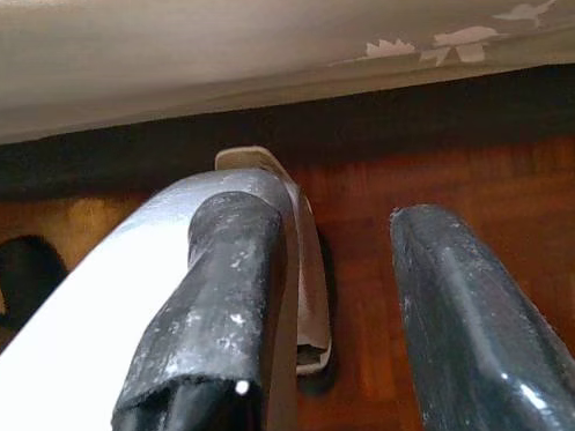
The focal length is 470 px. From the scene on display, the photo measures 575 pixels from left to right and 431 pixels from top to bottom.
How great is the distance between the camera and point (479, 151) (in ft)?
1.951

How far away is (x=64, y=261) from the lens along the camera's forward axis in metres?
0.623

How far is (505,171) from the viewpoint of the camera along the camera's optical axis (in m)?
0.595

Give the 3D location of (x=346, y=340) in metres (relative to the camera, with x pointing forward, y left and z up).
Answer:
(0.625, -0.079, -0.167)

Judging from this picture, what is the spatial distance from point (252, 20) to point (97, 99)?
0.102 m

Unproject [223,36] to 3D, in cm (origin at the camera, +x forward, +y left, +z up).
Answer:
(20.3, 2.9, 8.0)

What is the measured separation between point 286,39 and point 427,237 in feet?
0.524

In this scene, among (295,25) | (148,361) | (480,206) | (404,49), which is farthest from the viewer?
(480,206)

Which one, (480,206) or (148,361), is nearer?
(148,361)

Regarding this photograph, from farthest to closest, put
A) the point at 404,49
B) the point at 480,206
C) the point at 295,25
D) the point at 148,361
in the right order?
the point at 480,206, the point at 404,49, the point at 295,25, the point at 148,361

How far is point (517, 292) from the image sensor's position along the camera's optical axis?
0.209 feet

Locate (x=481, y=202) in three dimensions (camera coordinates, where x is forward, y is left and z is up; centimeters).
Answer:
(60.0, -25.8, 1.7)

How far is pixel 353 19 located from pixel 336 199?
16.41 inches

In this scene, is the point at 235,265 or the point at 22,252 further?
the point at 22,252

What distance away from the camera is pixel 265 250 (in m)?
0.073

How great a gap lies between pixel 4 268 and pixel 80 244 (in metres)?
0.097

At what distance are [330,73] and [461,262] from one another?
0.693 ft

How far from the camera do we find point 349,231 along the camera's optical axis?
61.5 centimetres

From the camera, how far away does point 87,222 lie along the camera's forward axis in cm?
61.1

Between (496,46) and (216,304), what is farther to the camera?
(496,46)

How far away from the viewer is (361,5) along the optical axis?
0.193 metres

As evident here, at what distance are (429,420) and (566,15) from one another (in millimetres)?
241

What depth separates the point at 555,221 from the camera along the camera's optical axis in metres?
0.599
